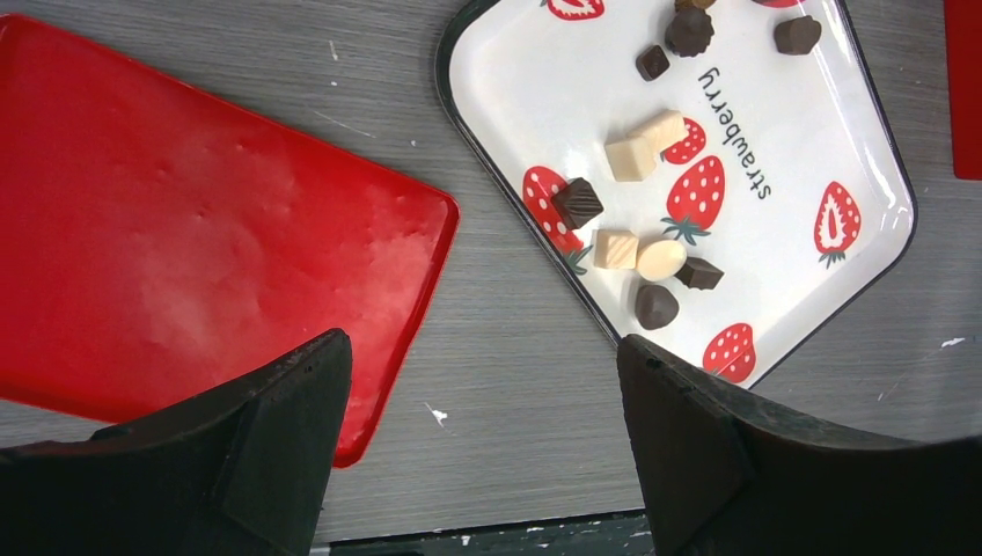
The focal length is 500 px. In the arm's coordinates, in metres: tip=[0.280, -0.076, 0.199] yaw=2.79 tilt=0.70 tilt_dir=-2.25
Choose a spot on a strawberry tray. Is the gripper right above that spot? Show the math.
Strawberry tray: pixel (556, 93)
Going straight down, the gripper lands at: (412, 251)
Gap right in the picture ≈ 0.094 m
Gap up in the picture ≈ 0.099 m
Picture right, in the arm's axes = (cos(yaw), sin(yaw)) = (cos(2.79), sin(2.79)) = (-0.939, 0.344)
Picture up, in the arm's axes = (-sin(yaw), cos(yaw)) = (-0.344, -0.939)
Move = gap right · picture right + gap up · picture up = 0.094 · (-0.939, 0.344) + 0.099 · (-0.344, -0.939) = (-0.122, -0.061) m
Goal = tip + move = (0.280, -0.076) + (-0.122, -0.061) = (0.158, -0.137) m
Length of the move = √((-0.122)² + (-0.061)²) = 0.136 m
Lined up (within 0.02 m)? 0.136 ≥ 0.02, so no
